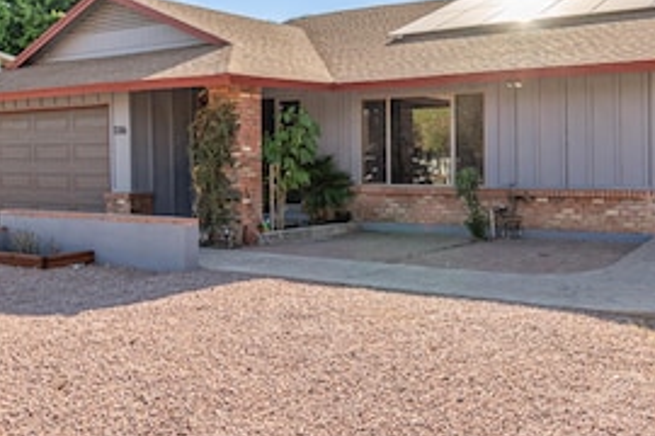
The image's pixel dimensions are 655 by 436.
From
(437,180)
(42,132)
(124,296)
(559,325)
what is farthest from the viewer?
(42,132)

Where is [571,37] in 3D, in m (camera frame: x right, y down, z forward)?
(3.83, -2.84, 10.48)

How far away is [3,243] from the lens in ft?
35.6

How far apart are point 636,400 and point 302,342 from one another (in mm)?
2535

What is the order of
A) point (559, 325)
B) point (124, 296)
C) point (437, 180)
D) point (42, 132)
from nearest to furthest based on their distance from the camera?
1. point (559, 325)
2. point (124, 296)
3. point (437, 180)
4. point (42, 132)

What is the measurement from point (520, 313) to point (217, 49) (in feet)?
24.7

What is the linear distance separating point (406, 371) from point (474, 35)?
874 cm

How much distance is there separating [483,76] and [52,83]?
7.50 metres

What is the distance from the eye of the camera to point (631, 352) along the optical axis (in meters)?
4.84

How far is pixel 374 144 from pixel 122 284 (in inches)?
209

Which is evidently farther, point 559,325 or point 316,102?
point 316,102

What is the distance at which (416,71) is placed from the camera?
11.0 meters

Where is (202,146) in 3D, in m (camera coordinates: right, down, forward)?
(-1.75, -1.08, 10.85)

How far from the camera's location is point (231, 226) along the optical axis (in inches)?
422

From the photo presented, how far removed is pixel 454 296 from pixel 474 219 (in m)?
3.96

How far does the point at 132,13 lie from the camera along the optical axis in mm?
13424

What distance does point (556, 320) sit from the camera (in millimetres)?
5732

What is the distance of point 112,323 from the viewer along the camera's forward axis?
21.4 feet

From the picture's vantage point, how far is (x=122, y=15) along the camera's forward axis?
13.6 m

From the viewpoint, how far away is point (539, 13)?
39.3 feet

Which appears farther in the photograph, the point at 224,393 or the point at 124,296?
the point at 124,296

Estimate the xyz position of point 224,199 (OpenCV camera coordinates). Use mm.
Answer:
(-1409, -300, 10739)

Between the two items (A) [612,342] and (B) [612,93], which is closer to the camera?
(A) [612,342]
